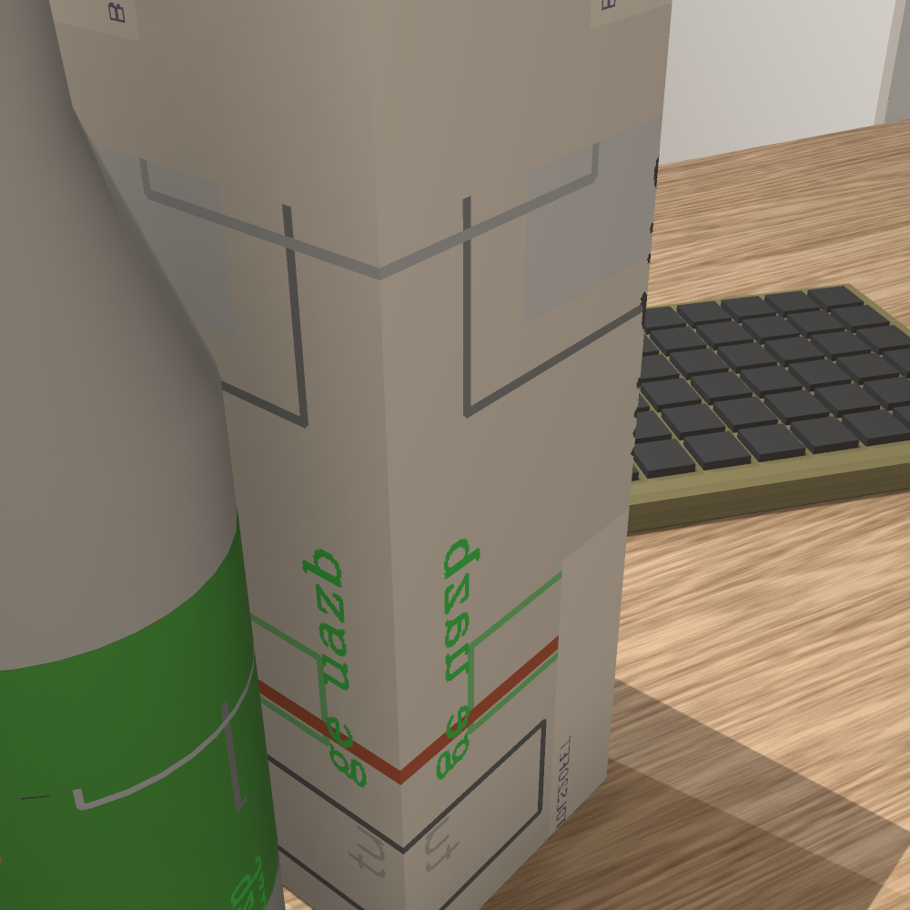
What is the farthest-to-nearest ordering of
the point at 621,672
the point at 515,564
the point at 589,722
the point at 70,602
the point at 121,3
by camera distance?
1. the point at 621,672
2. the point at 589,722
3. the point at 515,564
4. the point at 121,3
5. the point at 70,602

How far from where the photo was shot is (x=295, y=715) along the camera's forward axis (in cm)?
23.0

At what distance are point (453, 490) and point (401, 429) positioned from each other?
21mm

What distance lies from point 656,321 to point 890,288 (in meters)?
0.13

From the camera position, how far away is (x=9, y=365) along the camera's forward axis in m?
0.14

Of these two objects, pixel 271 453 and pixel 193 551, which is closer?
pixel 193 551

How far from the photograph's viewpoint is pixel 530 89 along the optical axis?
17.6 cm

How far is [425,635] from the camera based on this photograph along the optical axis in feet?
0.67

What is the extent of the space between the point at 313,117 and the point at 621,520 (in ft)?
0.39

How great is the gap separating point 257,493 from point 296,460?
0.01m

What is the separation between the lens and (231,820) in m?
0.19

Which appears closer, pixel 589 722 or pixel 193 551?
pixel 193 551

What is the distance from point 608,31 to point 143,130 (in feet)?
0.24

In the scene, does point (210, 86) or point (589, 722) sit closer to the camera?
point (210, 86)

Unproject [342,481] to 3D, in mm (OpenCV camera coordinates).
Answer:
(-18, 4, 189)

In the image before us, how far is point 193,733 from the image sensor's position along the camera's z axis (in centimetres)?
17.8

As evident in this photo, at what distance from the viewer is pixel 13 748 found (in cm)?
16.3

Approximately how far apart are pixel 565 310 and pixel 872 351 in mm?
283

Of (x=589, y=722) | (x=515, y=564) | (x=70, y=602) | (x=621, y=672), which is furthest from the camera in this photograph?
(x=621, y=672)

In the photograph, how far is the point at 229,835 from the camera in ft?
0.64

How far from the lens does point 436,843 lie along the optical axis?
23.4 centimetres

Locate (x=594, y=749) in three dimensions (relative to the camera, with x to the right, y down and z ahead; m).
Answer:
(0.032, 0.068, 0.279)

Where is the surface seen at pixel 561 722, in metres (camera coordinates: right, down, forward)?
(0.023, 0.057, 0.260)
